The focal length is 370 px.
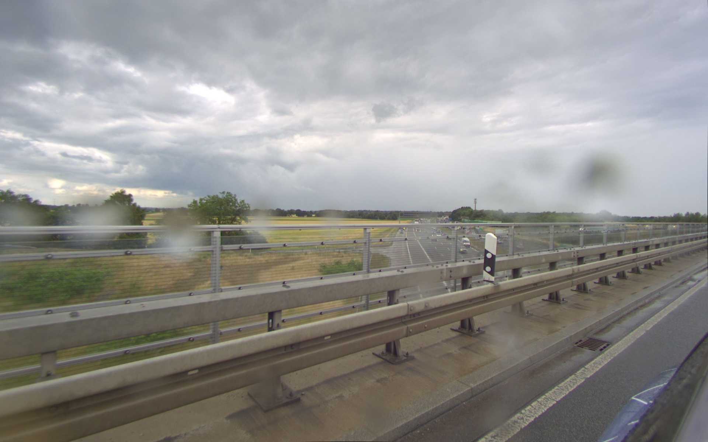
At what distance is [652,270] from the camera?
31.9 ft

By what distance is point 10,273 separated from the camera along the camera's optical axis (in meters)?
57.9

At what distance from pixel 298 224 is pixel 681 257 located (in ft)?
49.7

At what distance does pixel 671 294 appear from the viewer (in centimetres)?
720

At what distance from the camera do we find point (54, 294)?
172 feet

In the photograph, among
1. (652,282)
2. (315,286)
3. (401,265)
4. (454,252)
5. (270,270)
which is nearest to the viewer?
(401,265)

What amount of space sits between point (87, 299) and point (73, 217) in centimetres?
4154

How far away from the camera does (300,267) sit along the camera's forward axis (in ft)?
207

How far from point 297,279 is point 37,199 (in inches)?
2710

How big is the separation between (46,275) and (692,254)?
7182 cm

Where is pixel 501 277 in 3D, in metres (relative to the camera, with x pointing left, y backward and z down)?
(-2.96, -7.09, 1.12)

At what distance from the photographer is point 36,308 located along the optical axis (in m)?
45.3

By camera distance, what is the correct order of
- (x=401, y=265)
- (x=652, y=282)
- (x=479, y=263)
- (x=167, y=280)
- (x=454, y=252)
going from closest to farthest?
(x=479, y=263), (x=401, y=265), (x=454, y=252), (x=652, y=282), (x=167, y=280)

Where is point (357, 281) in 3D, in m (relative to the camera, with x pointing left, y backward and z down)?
(-1.08, -45.69, 7.73)

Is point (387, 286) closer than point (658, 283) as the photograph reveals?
No

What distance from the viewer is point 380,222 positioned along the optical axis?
4.88 meters

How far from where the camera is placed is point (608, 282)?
7.81 metres

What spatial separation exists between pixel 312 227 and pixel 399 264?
1566 millimetres

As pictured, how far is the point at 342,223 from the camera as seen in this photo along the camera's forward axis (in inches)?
176

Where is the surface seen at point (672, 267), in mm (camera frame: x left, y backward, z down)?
(-9115, -10307, 1387)

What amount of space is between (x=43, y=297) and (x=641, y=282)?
2583 inches

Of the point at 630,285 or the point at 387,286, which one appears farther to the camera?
the point at 387,286

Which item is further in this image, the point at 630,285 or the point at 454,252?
the point at 630,285
